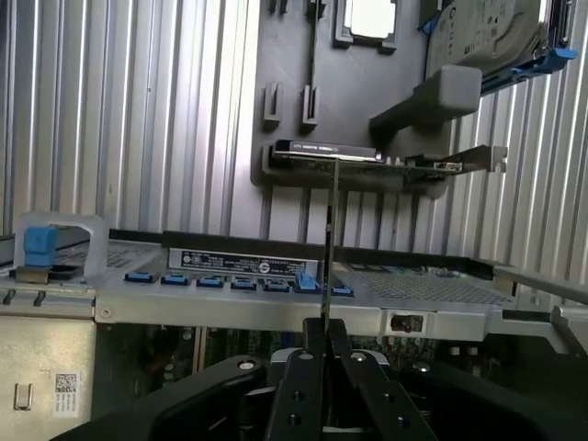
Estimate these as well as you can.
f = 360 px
The spot at pixel (403, 22) has a depth from the camera of 14.3 inches.
The segment joining the spot at pixel (403, 22) and the spot at pixel (159, 316) has a length of 14.0 inches.
The spot at pixel (159, 316) and the spot at pixel (196, 96) differ in depth, and the closer of them is the spot at pixel (159, 316).
Seen from the camera, the spot at pixel (40, 300) lies at a depth of 7.3 inches.
The estimated depth of the spot at pixel (25, 83) from the camera is 12.8 inches.
